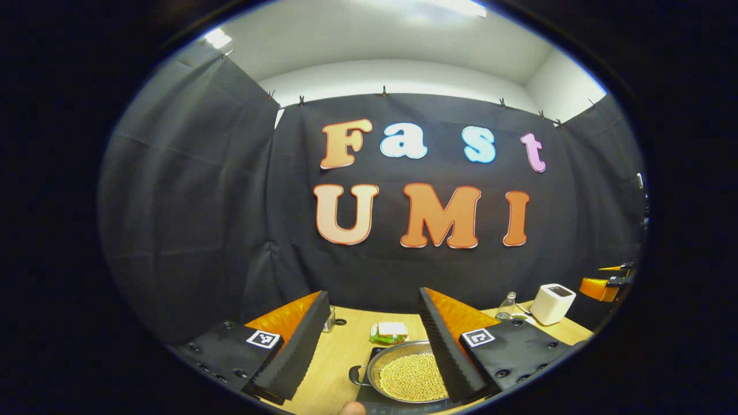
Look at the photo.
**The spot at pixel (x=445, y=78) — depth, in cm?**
About 103.9 centimetres

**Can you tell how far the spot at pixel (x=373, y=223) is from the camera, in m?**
About 0.837 metres

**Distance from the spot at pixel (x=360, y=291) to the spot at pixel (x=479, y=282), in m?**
About 0.580 metres

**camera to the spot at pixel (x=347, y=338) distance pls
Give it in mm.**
About 506 millimetres

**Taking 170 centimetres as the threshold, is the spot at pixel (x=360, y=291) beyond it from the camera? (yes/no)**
No

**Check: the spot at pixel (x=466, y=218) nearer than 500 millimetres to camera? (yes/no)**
No

